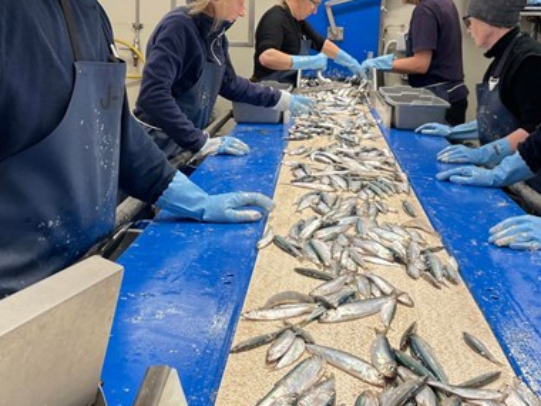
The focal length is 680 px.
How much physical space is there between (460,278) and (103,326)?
55.9 inches

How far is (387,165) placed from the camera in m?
3.51

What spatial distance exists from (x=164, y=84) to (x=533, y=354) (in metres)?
2.60

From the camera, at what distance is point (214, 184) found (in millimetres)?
3117

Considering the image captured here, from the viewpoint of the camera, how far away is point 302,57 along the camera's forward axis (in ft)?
20.1

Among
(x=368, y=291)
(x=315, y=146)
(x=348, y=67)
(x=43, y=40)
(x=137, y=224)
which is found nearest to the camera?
(x=43, y=40)

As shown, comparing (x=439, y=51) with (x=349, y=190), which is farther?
(x=439, y=51)

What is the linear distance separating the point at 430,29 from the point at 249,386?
16.3 ft

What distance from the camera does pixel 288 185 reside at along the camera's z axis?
317cm

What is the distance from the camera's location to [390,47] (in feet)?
24.2

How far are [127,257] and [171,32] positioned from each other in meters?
1.95

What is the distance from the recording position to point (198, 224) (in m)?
2.52

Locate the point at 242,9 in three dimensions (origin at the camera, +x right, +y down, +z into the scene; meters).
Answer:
(-0.17, -1.20, 4.13)

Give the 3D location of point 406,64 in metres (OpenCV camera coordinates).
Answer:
(1.22, -1.24, 6.01)

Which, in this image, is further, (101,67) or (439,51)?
(439,51)

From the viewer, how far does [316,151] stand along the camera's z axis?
12.5 feet

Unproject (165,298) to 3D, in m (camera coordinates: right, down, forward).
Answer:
(-0.28, 0.25, 1.85)

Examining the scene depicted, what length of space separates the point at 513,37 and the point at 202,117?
6.79 ft

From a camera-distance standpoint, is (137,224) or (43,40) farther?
(137,224)

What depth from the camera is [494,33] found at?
12.8 feet

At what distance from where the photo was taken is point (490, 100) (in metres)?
4.11

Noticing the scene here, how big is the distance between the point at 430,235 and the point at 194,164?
1904mm

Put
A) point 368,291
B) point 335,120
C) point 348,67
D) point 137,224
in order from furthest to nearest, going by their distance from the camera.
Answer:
point 348,67 > point 335,120 > point 137,224 > point 368,291
